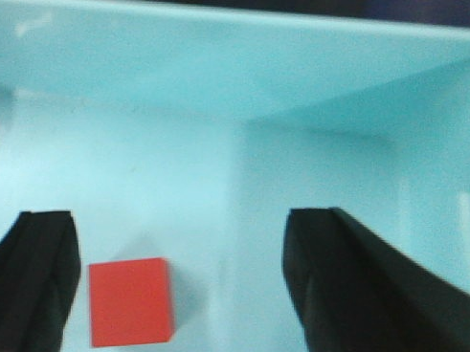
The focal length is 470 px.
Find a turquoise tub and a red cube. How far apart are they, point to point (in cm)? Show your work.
Turquoise tub: pixel (175, 124), depth: about 27.7 cm
Red cube: pixel (130, 301), depth: about 21.1 cm
Gap in the image plane: about 8.0 cm
Depth gap = 27.7 - 21.1 = 6.6 cm
Straight-line distance = sqrt(gap in the image plane^2 + depth gap^2) = sqrt(8.0^2 + 6.6^2) = 10.4 cm
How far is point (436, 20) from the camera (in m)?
0.300
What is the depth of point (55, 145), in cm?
27.6
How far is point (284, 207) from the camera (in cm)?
25.9
